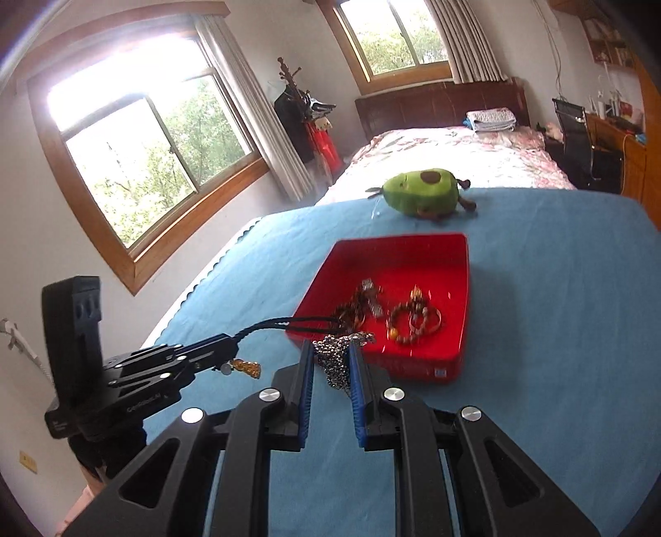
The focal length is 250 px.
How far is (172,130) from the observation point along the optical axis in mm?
1286

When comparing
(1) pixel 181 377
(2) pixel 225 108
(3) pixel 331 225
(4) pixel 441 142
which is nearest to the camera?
(1) pixel 181 377

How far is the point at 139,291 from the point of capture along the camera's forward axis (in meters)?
1.152

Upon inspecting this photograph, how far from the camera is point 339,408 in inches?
12.36

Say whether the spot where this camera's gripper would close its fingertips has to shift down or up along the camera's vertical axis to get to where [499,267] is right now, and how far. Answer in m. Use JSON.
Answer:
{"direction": "up", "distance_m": 0.061}

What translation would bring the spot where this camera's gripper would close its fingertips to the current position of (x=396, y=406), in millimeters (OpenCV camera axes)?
(20, 2, -59)

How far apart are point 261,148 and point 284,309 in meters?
1.811

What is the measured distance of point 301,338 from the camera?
352mm

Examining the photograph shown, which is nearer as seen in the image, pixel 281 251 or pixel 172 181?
pixel 281 251

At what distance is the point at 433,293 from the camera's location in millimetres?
393

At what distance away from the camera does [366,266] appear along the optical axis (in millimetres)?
504

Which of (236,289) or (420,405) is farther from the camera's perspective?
(236,289)

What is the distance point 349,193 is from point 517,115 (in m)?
1.930

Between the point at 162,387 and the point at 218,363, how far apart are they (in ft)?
0.195

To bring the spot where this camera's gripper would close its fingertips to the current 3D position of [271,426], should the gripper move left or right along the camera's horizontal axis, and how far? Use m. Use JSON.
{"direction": "left", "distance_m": 0.019}

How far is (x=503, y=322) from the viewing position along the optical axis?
298 mm

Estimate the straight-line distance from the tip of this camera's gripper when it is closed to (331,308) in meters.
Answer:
0.329

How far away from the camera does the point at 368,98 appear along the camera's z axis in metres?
2.148

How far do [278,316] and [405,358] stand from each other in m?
0.299

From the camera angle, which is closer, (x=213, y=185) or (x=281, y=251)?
(x=281, y=251)

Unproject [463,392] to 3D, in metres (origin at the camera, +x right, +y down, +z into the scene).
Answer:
(0.164, 0.136, 0.260)

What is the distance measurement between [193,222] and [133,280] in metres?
0.558

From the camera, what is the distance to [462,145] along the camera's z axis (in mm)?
1645

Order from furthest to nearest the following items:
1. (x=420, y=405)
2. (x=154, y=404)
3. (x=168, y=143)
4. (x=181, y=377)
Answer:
(x=168, y=143), (x=181, y=377), (x=154, y=404), (x=420, y=405)

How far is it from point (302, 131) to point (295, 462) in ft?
8.162

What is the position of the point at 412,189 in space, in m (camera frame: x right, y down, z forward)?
(0.182, -0.205, 0.518)

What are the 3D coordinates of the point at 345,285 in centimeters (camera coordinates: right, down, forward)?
(3.0, 0.7, 49.0)
